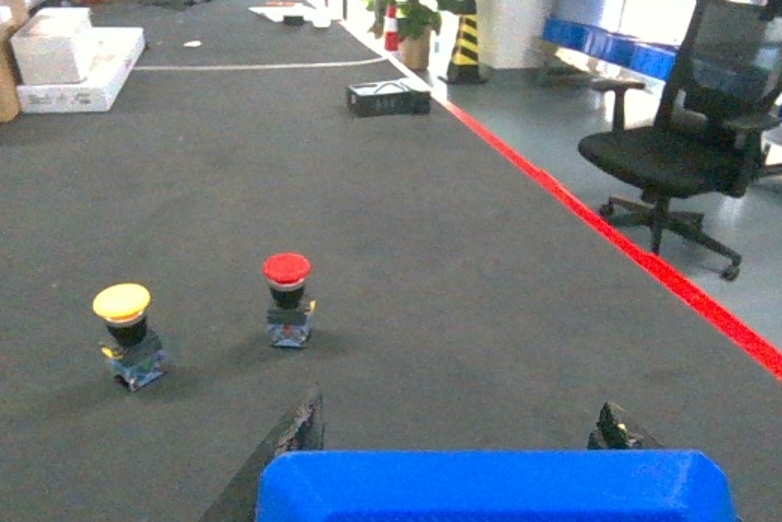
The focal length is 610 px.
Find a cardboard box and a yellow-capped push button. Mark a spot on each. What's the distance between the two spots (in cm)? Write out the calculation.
Cardboard box: at (119, 44), depth ≈ 133.9 cm
Yellow-capped push button: at (119, 306), depth ≈ 44.8 cm
Gap across the image ≈ 70.4 cm
Depth gap = 133.9 - 44.8 = 89.1 cm
Straight-line distance = √(gap across the image² + depth gap²) = √(70.4² + 89.1²) = 113.6 cm
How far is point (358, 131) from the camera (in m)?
1.055
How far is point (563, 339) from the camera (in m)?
0.576
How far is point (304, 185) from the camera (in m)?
0.852
